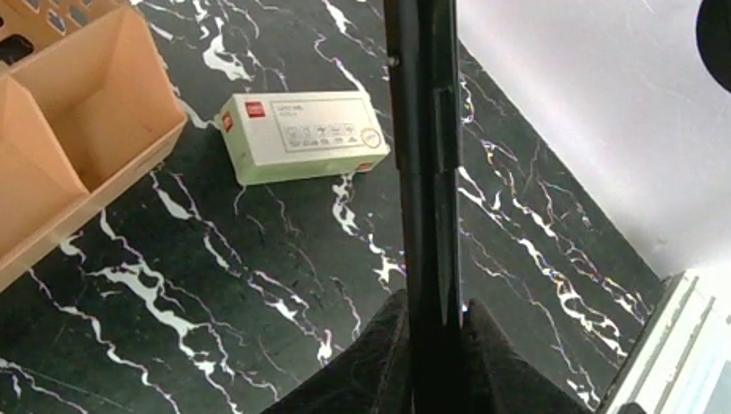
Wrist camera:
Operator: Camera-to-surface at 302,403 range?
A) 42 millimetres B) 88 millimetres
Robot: B
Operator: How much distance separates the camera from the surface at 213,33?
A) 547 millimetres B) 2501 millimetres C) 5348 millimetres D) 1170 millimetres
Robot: A
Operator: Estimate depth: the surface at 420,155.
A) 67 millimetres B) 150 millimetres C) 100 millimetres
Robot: C
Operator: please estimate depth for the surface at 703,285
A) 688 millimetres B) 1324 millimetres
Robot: A
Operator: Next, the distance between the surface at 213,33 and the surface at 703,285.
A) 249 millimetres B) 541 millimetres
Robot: B
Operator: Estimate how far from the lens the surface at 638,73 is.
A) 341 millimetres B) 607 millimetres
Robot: B
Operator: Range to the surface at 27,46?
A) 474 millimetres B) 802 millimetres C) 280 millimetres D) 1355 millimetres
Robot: A
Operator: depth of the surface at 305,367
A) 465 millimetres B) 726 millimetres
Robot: A
